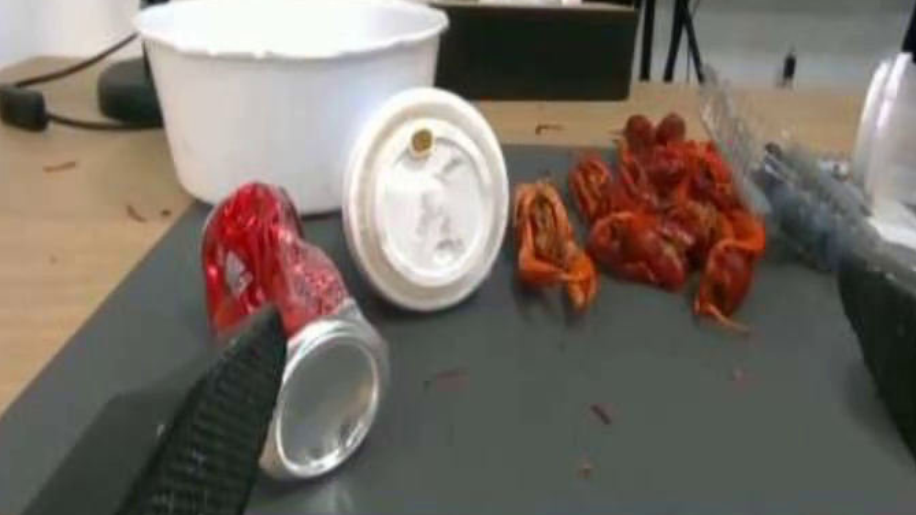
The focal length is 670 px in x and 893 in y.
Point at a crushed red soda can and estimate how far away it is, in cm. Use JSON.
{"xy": [258, 256], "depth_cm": 31.4}
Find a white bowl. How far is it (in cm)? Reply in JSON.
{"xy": [271, 82], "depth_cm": 41.3}
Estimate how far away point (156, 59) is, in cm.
43.9
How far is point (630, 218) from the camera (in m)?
0.41
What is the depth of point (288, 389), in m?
0.24
